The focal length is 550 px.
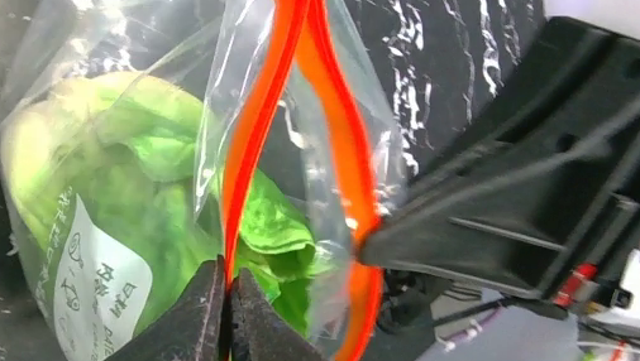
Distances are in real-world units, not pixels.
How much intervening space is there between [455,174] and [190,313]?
0.141 metres

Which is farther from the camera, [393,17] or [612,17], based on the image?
[393,17]

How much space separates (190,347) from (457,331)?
0.538m

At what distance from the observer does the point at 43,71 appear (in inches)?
11.13

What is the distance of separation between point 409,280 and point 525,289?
279 mm

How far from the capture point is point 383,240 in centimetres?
20.4

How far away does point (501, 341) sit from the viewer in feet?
2.116

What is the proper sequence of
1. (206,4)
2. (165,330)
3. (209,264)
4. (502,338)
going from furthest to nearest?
(502,338) → (206,4) → (209,264) → (165,330)

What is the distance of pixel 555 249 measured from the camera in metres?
0.225

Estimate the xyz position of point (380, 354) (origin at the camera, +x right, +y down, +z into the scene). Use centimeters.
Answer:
(5.2, 15.6, 49.8)

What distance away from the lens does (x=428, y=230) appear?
0.210 meters

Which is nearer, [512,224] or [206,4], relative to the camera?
[512,224]

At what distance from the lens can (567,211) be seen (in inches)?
8.78

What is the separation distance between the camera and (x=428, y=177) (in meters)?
0.215

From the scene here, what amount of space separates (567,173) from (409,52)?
29.5 centimetres

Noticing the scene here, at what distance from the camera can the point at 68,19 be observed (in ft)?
0.953

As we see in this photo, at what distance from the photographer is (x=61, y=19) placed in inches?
11.32

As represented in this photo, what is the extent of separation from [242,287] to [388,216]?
0.101 metres

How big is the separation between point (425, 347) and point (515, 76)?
1.226ft

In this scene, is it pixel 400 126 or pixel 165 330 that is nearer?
pixel 165 330

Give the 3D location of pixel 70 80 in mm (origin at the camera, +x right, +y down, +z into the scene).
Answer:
(-136, -55, 284)

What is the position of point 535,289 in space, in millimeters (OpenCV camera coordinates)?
(85, 44, 231)

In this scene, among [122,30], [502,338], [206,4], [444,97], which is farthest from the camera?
[502,338]
